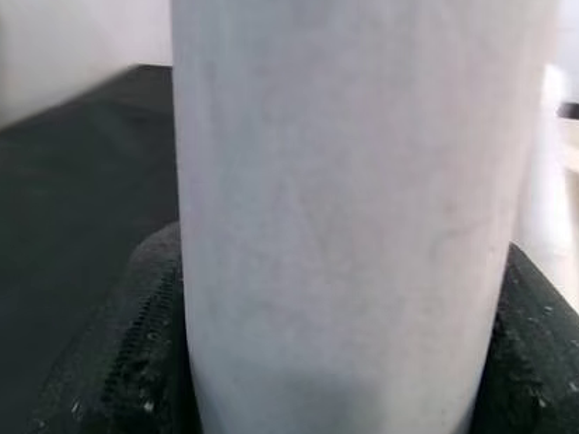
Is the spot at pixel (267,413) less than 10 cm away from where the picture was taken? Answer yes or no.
Yes.

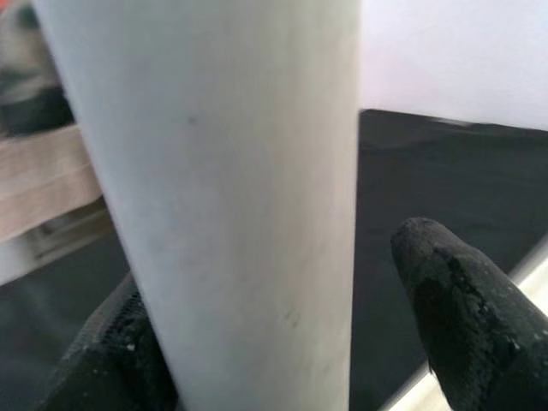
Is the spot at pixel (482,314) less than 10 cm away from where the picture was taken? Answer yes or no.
Yes.

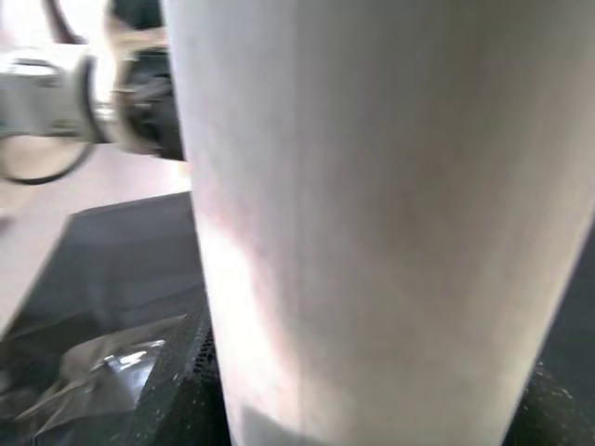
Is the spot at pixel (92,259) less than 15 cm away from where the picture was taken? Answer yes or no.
No.

